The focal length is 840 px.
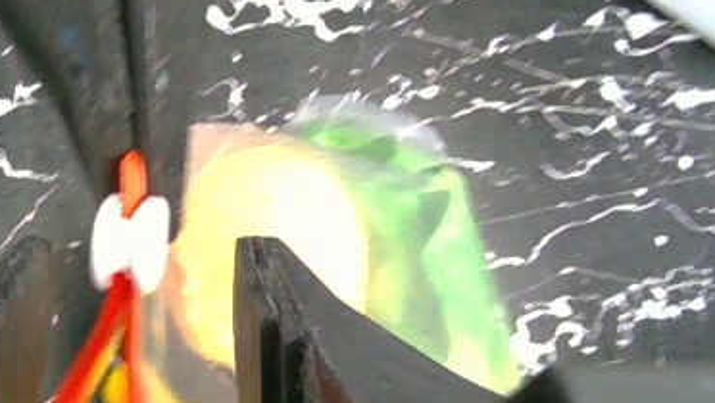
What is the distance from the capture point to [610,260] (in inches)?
18.07

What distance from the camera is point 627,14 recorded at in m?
0.498

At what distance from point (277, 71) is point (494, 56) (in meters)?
0.122

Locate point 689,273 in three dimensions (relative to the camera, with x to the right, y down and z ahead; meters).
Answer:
(0.167, 0.036, 0.477)

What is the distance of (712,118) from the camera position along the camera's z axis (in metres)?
0.506

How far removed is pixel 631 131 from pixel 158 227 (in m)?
0.387

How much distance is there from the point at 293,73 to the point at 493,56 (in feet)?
0.370

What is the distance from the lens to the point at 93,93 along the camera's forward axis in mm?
125

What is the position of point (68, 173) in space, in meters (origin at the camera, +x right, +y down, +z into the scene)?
(-0.128, -0.012, 0.353)

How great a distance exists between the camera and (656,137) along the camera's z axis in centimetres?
48.8

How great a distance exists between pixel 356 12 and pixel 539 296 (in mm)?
167

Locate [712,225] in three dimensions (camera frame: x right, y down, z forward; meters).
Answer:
(0.184, 0.012, 0.490)

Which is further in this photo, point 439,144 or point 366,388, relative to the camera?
point 439,144

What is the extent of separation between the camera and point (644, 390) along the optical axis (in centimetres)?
3.7

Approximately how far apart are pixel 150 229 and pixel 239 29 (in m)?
0.278

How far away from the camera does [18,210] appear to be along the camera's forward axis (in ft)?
1.118

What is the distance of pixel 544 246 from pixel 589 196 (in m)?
0.040

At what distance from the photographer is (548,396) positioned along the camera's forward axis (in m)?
0.043

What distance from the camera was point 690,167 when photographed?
49.3 centimetres
